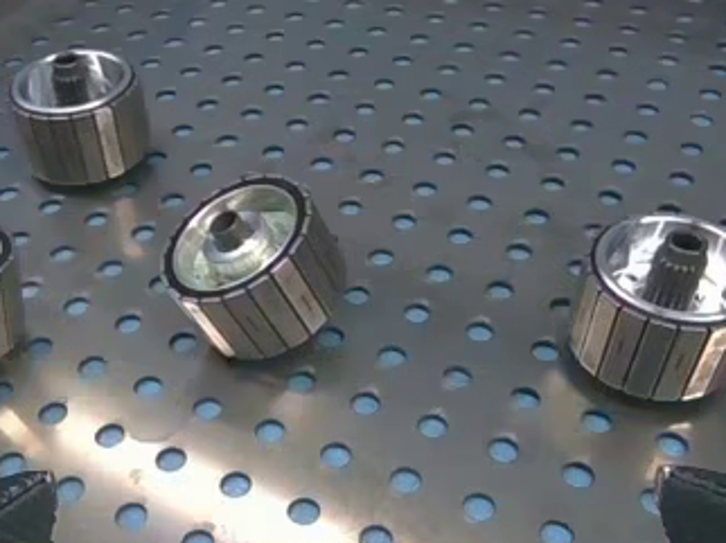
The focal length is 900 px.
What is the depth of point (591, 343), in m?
0.205
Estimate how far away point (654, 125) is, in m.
0.281
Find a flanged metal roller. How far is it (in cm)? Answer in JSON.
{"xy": [253, 260], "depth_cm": 20.7}
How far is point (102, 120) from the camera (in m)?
0.262
